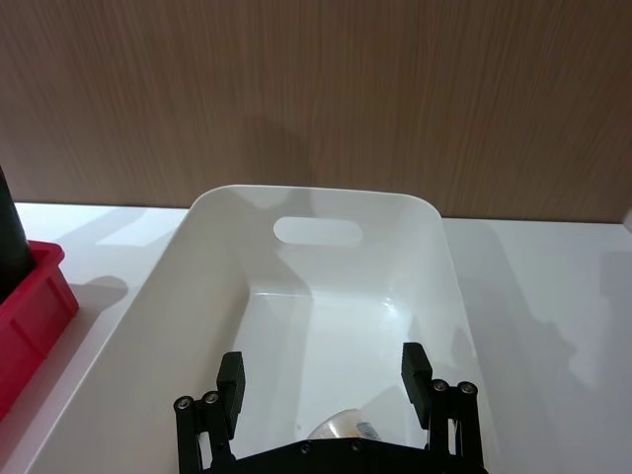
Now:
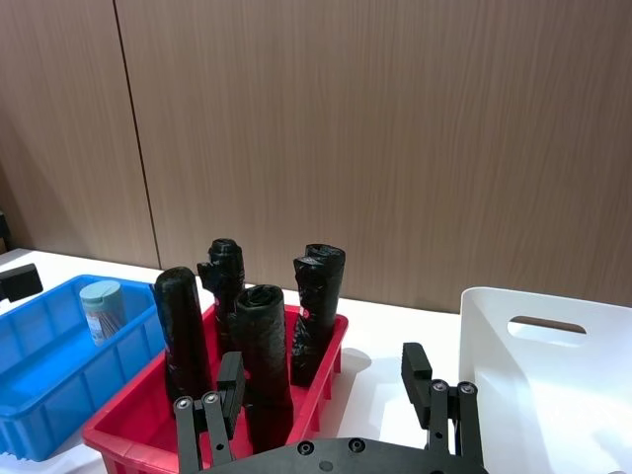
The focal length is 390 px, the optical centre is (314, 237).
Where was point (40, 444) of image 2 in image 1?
out of view
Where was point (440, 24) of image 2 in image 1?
out of view
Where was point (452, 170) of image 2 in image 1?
[202, 12]
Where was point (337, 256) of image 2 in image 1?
out of view
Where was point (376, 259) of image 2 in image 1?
[145, 152]
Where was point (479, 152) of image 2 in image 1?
out of view
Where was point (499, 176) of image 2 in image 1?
[265, 17]
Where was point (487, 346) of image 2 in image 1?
[257, 256]
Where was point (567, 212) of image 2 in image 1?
[359, 67]
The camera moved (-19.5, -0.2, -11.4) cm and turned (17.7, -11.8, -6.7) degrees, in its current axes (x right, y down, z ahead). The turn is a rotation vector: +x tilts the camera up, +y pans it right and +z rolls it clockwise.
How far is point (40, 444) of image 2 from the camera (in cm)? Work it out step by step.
Match in image 1: out of view, so can't triangulate
Estimated depth ≈ 36.4 cm
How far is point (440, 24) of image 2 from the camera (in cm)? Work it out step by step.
Match in image 1: out of view, so can't triangulate
Estimated depth ≈ 47.6 cm
